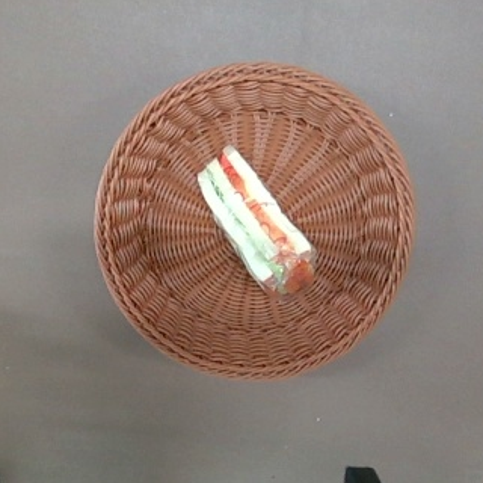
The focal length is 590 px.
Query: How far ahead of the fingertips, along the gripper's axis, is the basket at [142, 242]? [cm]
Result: 43.3 centimeters from the fingertips.
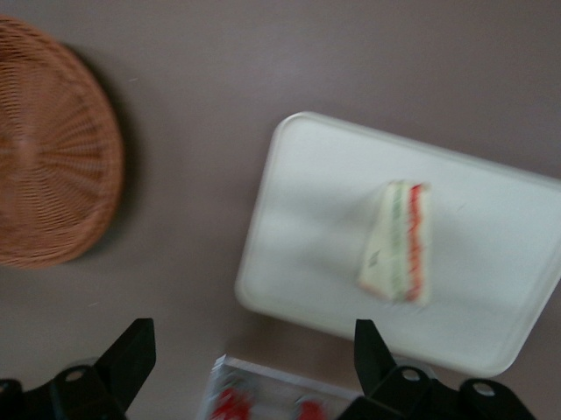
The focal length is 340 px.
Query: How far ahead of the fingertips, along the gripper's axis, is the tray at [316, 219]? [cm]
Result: 26.8 centimeters from the fingertips.
